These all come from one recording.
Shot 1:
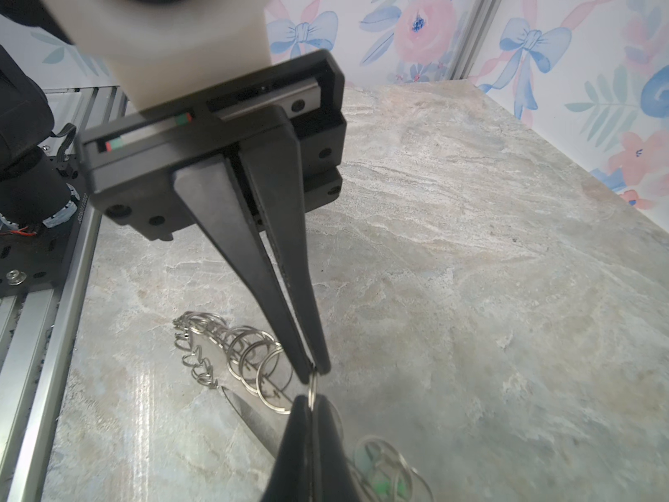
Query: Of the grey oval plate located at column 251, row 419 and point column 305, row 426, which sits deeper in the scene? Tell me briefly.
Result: The grey oval plate located at column 251, row 419 is further away.
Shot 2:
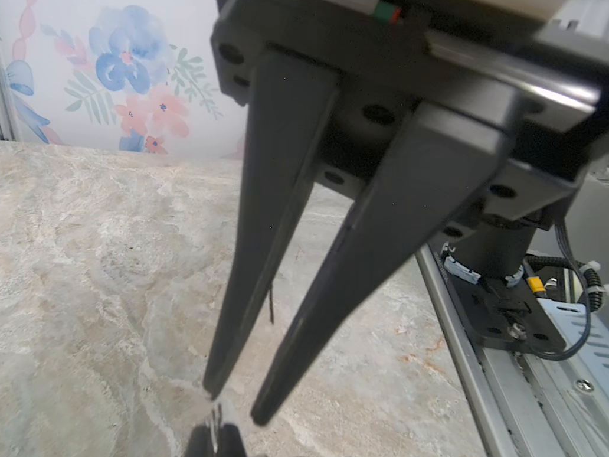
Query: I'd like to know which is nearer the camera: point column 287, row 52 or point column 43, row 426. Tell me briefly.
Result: It looks like point column 287, row 52 is nearer.
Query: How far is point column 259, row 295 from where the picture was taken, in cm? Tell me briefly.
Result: 9.8 centimeters from the camera.
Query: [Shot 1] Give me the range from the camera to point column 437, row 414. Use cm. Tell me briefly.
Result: Around 23.5 centimeters.
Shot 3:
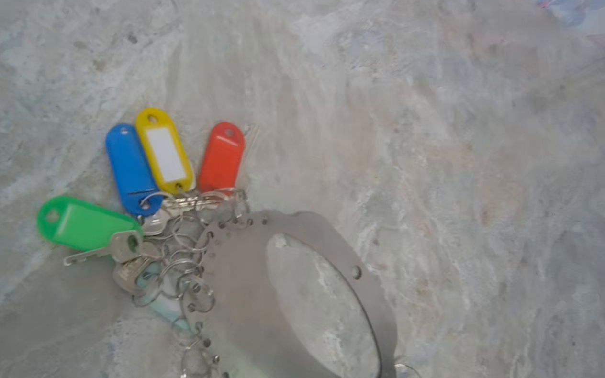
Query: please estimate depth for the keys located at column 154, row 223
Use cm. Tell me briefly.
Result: 16.3 centimeters.
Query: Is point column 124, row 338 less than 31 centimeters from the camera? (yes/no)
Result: yes
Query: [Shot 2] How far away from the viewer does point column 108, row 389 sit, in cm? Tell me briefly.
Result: It's about 27.6 centimeters away.
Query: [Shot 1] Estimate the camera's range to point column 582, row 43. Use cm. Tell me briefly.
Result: Around 49.4 centimeters.
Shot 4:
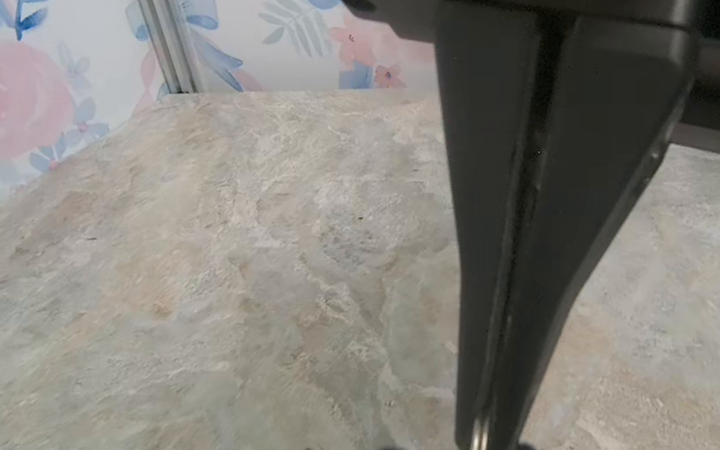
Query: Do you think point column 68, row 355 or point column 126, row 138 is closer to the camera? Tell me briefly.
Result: point column 68, row 355
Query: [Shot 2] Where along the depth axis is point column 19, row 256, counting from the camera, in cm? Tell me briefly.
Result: 38.1 centimeters, roughly.
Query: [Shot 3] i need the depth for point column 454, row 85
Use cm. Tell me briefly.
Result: 34.7 centimeters from the camera.
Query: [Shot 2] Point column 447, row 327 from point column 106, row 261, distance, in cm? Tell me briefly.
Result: I get 34.0 centimeters.
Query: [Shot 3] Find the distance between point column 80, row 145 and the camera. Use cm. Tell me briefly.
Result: Somewhere near 15.4 centimeters.
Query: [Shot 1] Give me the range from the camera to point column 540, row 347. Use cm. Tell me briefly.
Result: Point column 540, row 347 sits about 28.6 centimeters away.
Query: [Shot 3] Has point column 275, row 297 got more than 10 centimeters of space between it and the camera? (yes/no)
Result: yes
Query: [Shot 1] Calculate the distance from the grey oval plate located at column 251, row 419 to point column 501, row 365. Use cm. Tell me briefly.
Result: About 22.2 centimeters.
